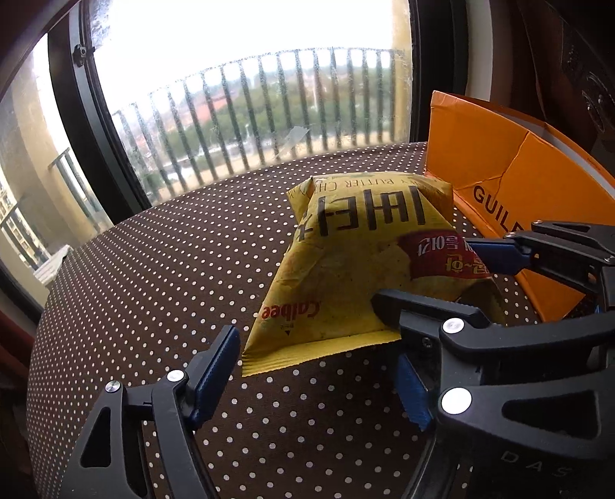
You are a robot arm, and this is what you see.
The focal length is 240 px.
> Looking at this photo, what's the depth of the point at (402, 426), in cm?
11.2 cm, roughly.
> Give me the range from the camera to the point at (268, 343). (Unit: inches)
It's roughly 4.1 in from the lens.
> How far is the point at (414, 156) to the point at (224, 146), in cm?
Straight line: 38.8 cm.
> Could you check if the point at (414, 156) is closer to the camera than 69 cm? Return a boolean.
True
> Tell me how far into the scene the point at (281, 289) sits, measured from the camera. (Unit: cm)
10.3 cm from the camera.
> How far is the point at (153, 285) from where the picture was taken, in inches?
I'd estimate 8.2 in.
